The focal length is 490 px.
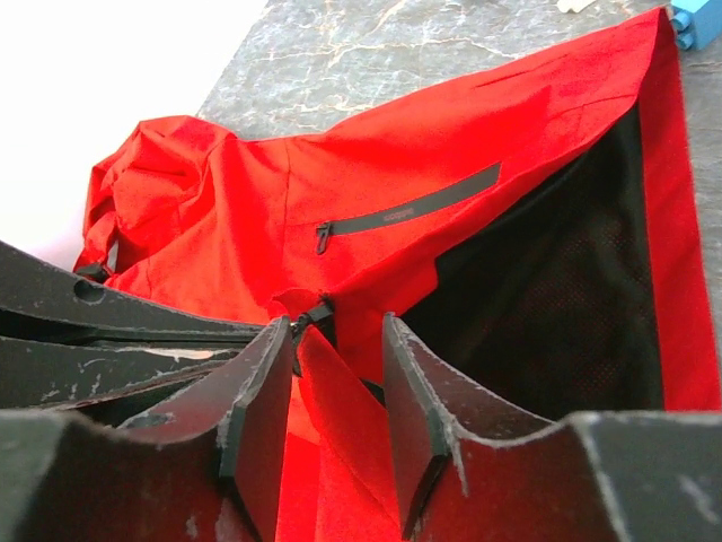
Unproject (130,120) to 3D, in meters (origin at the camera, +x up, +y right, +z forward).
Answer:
(0.226, -0.346, 0.715)

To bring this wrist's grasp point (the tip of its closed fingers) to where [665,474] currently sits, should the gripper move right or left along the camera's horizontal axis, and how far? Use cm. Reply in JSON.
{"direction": "right", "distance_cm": 2.8}

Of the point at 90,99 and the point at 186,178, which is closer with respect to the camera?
the point at 186,178

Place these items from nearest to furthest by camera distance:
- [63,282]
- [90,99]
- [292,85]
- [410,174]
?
[63,282] → [410,174] → [292,85] → [90,99]

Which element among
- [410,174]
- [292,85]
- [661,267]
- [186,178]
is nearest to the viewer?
[661,267]

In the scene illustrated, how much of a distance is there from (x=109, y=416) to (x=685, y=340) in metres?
0.257

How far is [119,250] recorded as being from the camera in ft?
1.970

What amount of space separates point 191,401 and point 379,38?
488 mm

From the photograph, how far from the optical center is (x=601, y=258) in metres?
0.281

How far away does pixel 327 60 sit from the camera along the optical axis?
1.775 feet

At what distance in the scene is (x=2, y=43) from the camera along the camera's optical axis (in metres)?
0.593

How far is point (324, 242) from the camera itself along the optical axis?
40.8 centimetres

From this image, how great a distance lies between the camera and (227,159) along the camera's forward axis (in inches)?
19.14

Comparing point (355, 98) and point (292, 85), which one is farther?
point (292, 85)

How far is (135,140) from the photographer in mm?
545

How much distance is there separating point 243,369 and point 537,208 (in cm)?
26.0

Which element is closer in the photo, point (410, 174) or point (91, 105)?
point (410, 174)

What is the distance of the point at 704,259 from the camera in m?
0.254

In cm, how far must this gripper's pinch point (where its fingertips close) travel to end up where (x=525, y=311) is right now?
18.2

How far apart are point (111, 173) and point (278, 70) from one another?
23.6 centimetres

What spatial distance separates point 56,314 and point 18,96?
0.657 metres

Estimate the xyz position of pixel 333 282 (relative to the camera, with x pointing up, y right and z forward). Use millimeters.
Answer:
(-9, -22, 387)

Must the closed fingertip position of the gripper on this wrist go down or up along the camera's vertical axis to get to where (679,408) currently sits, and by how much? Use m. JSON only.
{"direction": "down", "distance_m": 0.048}

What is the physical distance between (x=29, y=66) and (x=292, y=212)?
46.3 cm

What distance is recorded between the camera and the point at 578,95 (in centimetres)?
25.4

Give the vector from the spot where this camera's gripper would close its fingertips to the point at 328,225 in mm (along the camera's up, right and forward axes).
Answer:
(56, -20, 265)

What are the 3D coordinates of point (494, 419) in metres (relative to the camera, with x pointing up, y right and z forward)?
(-0.023, 0.020, 0.075)
